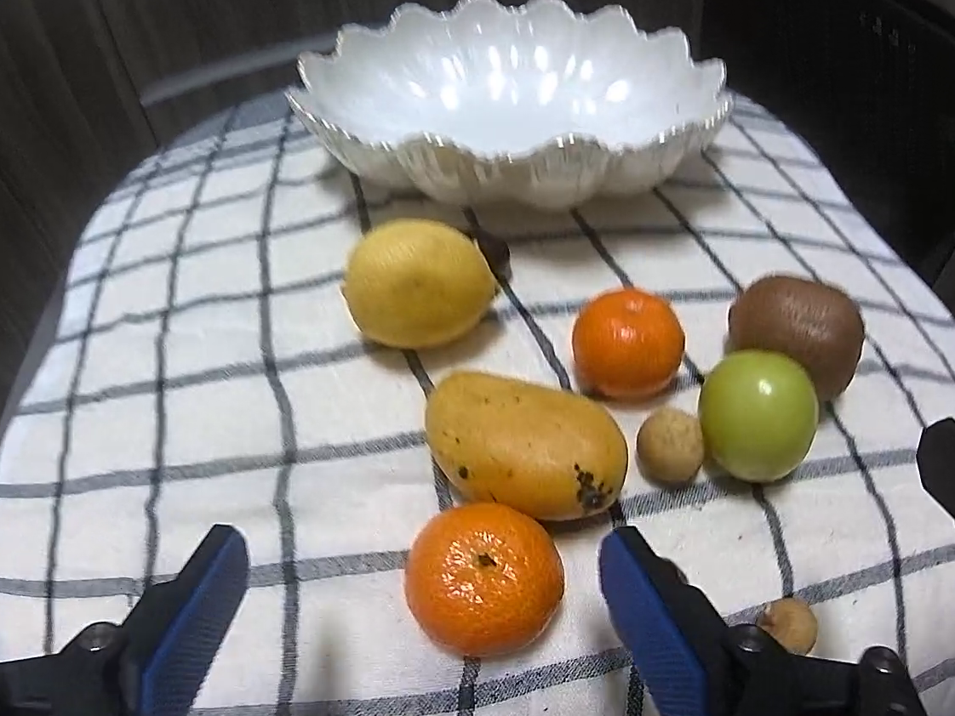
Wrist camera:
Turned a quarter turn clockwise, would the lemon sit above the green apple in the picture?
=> yes
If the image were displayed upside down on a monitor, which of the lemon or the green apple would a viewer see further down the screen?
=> the lemon
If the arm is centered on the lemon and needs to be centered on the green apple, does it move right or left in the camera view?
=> right
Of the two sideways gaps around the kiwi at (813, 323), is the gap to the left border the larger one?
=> yes
